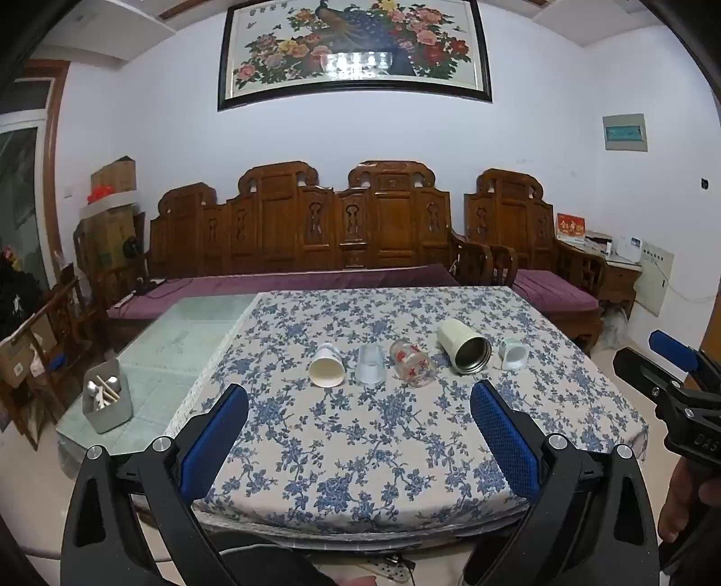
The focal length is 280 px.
> 2.2 ft — is pixel [274, 215] closer than that to the camera?
no
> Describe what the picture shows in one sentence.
Several cups and containers lie in a row on a cloth-covered table in a room with carved wooden seating, with black and blue gripper jaws in the foreground.
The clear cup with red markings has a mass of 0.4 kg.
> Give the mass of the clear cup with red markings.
The clear cup with red markings has a mass of 0.4 kg.
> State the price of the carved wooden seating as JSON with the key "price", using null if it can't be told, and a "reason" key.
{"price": null, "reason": "The price can't be told from the photo."}
> Find the real distance, not the image one, between the small pale cup at [512, 353] and the white paper cup at [327, 366].
approximately 1.3 ft
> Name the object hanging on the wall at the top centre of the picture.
A framed peacock and flower picture
> How do the small pale cup at [512, 353] and pixel [431, 420] compare, which is closer to the camera?
pixel [431, 420]
